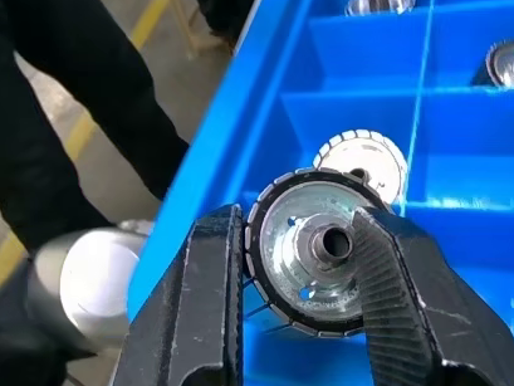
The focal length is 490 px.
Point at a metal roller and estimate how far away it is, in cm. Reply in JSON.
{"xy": [300, 240], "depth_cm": 10.5}
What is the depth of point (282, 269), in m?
0.103
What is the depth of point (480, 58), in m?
0.210
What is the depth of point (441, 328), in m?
0.064
